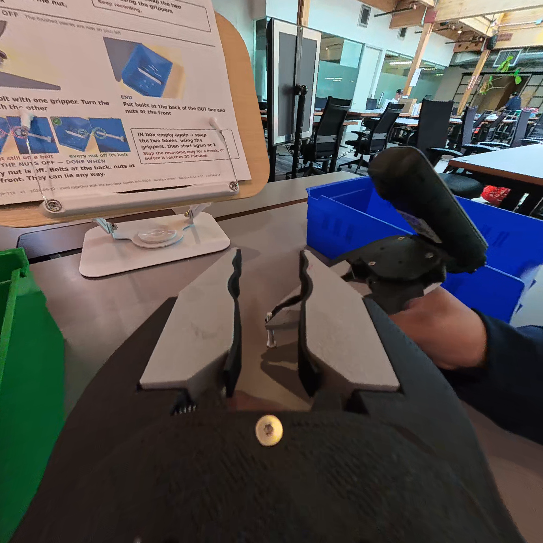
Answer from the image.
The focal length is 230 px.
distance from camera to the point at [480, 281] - 22.8 centimeters
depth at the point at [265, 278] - 34.5 centimeters
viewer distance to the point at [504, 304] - 22.0 centimeters
